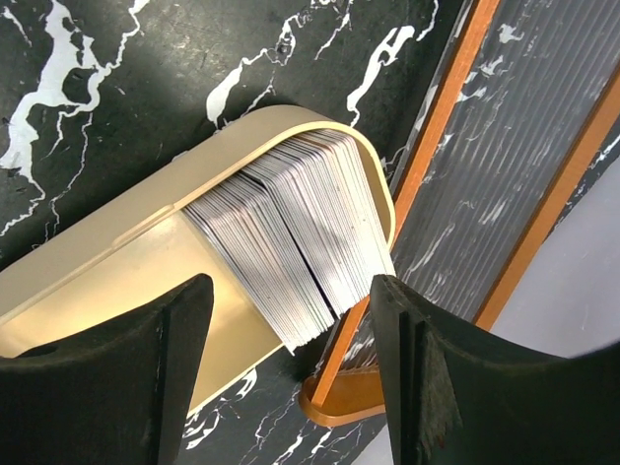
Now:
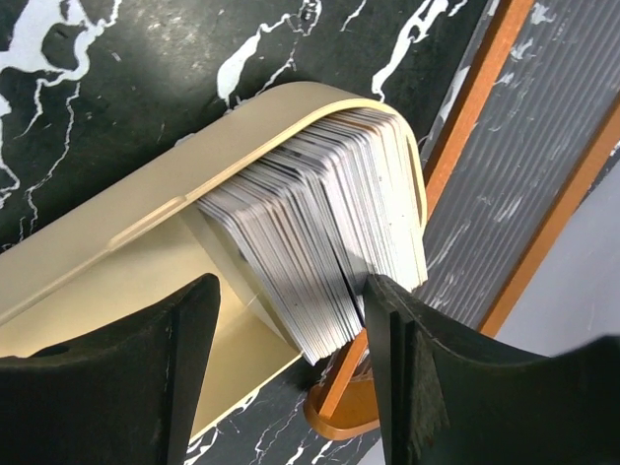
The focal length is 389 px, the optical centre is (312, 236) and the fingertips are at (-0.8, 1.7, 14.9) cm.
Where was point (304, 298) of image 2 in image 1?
[276, 292]
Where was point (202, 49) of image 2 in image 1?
[192, 82]
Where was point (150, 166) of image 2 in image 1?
[148, 180]
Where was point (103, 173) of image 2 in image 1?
[112, 186]
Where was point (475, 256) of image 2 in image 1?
[462, 257]
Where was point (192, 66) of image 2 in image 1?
[184, 96]
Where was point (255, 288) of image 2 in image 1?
[234, 283]
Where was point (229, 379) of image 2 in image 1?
[222, 364]
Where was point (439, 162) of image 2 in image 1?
[410, 171]
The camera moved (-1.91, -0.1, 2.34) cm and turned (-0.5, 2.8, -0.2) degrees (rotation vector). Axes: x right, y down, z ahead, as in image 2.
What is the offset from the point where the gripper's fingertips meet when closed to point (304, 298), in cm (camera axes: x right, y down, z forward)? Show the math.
Same point in image 1: (276, 292)
Lens distortion: small
Corrected for the turn = (276, 292) rotated by (0.5, -2.8, 0.2) degrees = (257, 289)
Parallax in x = 257 - 304 = -47 px
Pixels from centre = 257 - 312 = -55 px
Depth = (focal length · move right - pixels from centre · move ahead) / parallax = (389 · (-1.91) - (-55) · 2.34) / (-47) = (-742.99 - (-128.7)) / (-47) = -614.29 / (-47) = 13.1 cm
Right of the camera = (x - centre x) · depth / focal length = (304 - 312) · 13.1 / 389 = -0.3 cm
Down from the camera = (y - centre y) · depth / focal length = (298 - 236) · 13.1 / 389 = 2.1 cm
Offset = (right, down, depth) - fingertips = (-0.3, 2.1, 13.1) - (-0.8, 1.7, 14.9) = (0.5, 0.4, -1.8) cm
Between the fingers? maybe
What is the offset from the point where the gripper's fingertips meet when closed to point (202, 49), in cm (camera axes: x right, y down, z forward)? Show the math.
Same point in image 1: (192, 82)
Lens distortion: small
Corrected for the turn = (192, 82) rotated by (0.5, -2.8, 0.2) degrees = (171, 75)
Parallax in x = 171 - 202 = -31 px
Pixels from centre = 171 - 312 = -141 px
Depth = (focal length · move right - pixels from centre · move ahead) / parallax = (389 · (-1.91) - (-141) · 2.34) / (-31) = (-742.99 - (-329.94)) / (-31) = -413.05 / (-31) = 13.3 cm
Right of the camera = (x - centre x) · depth / focal length = (202 - 312) · 13.3 / 389 = -3.8 cm
Down from the camera = (y - centre y) · depth / focal length = (49 - 236) · 13.3 / 389 = -6.4 cm
Offset = (right, down, depth) - fingertips = (-3.8, -6.4, 13.3) - (-0.8, 1.7, 14.9) = (-3.0, -8.1, -1.6) cm
Between the fingers? no
